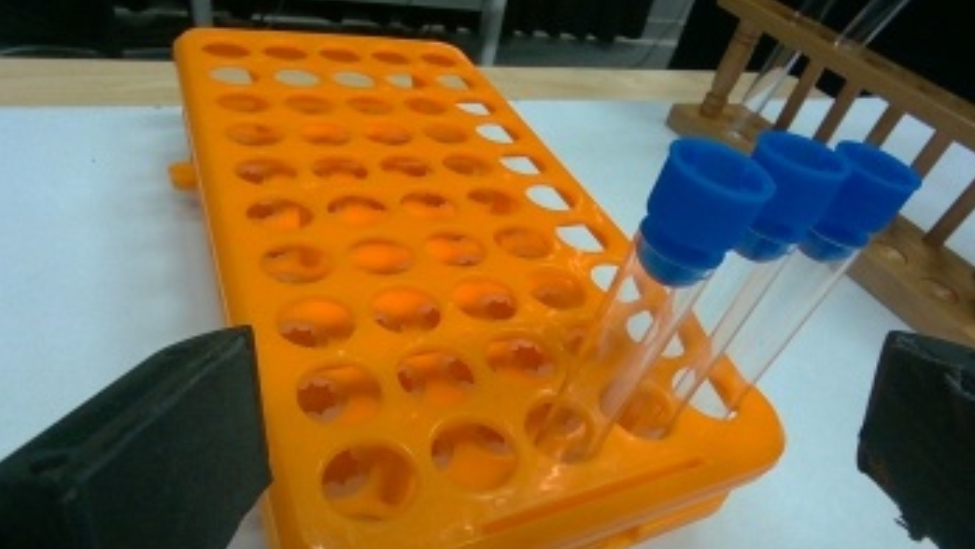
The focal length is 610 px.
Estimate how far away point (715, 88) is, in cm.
38.4
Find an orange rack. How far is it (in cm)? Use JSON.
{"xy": [418, 250], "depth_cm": 17.4}
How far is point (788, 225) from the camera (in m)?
0.106
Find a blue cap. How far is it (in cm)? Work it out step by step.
Position in the image: (713, 189)
Edge pixels: (649, 270), (734, 152)
Apparent size = √((734 - 649)² + (270 - 152)²) = 145 px
True size ≈ 2.2 cm
Depth = focal length × true size / apparent size = 610 × 2.2 / 145 = 9.3 cm
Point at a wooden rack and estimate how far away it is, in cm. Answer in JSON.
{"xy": [942, 292], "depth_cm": 29.9}
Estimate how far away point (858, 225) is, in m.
0.114
